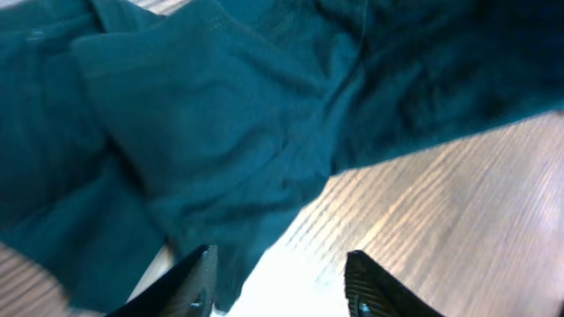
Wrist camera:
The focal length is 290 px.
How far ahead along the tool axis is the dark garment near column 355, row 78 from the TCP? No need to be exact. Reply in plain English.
Measured along the approach axis, the fingertips are short of the dark garment near column 355, row 78 by 0.12 meters.

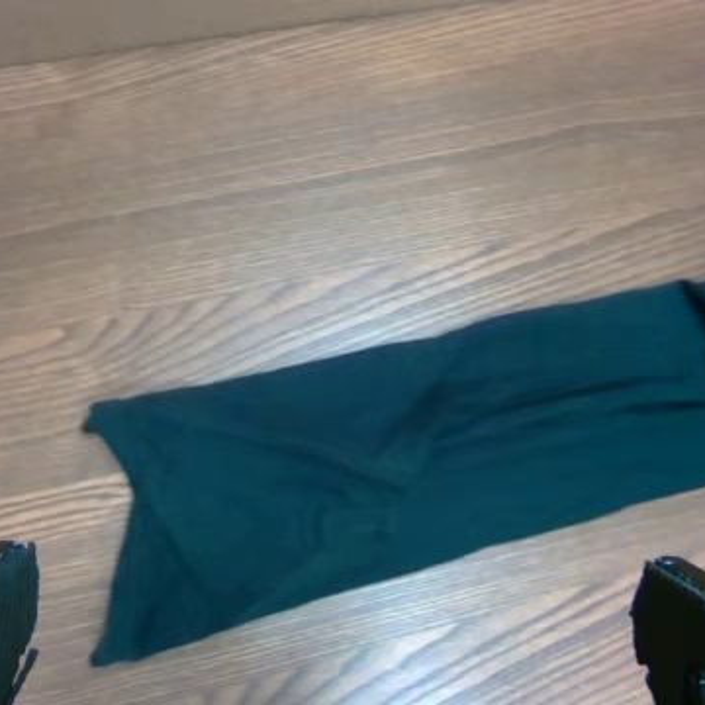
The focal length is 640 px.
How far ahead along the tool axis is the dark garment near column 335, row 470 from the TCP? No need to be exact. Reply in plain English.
Measured along the approach axis, the fingertips are short of the dark garment near column 335, row 470 by 0.32 meters.

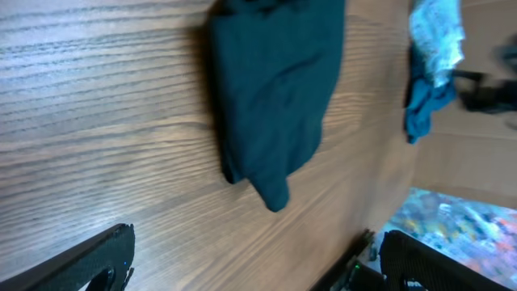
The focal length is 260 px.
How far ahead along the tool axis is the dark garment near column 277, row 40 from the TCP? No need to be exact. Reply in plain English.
Measured along the approach axis, the fingertips are short of the dark garment near column 277, row 40 by 0.17 meters.

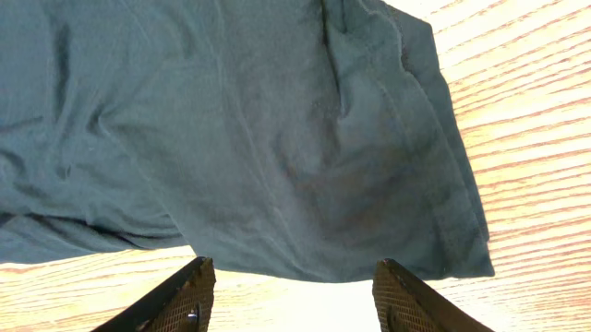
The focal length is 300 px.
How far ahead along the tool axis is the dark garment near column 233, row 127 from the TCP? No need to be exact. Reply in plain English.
Measured along the approach axis, the fingertips are short of the dark garment near column 233, row 127 by 0.13 meters.

